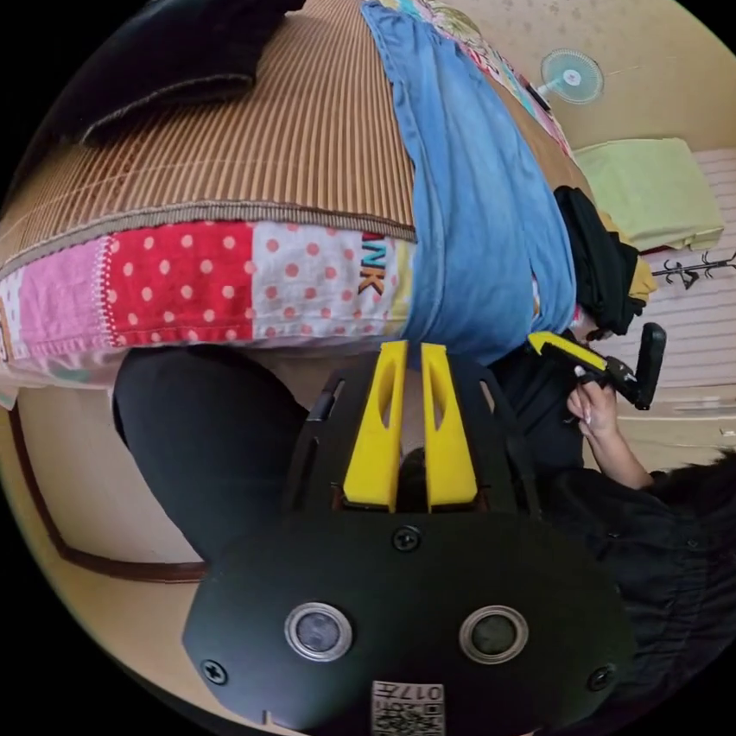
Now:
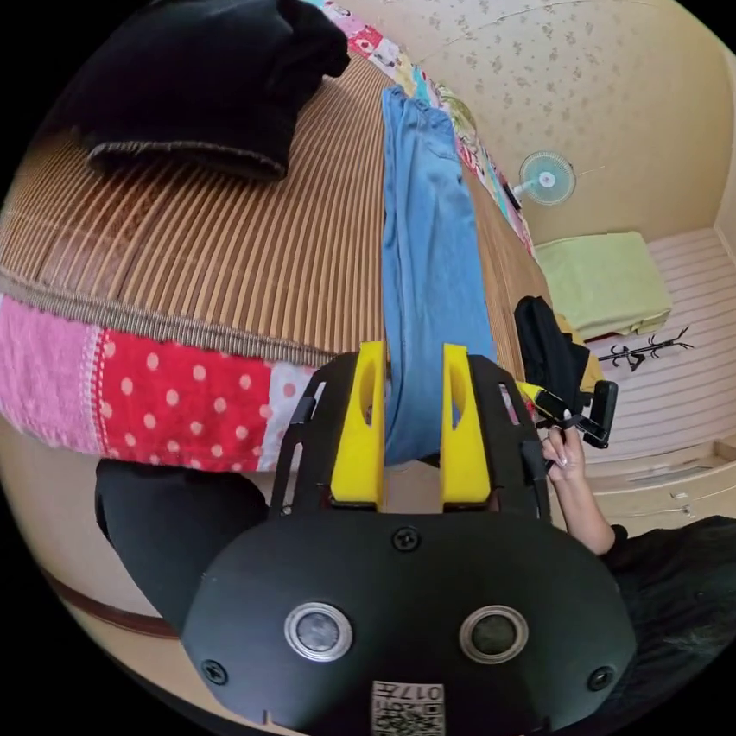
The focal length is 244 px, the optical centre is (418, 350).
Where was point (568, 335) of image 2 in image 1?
[615, 234]
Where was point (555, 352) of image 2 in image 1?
[601, 251]
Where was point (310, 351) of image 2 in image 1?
[292, 208]
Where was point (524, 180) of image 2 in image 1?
[548, 79]
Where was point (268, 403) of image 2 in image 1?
[251, 259]
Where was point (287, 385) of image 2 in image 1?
[270, 241]
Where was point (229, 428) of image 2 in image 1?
[217, 288]
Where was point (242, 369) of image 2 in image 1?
[225, 232]
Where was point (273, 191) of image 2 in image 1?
[248, 100]
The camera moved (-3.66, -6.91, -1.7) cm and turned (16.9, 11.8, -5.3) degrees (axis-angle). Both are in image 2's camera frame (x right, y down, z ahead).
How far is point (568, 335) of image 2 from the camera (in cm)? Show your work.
In image 1: (615, 234)
Lens distortion: too large to triangulate
Depth ~ 81.4 cm
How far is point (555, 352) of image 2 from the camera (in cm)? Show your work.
In image 1: (601, 251)
Lens distortion: too large to triangulate
Depth ~ 64.2 cm
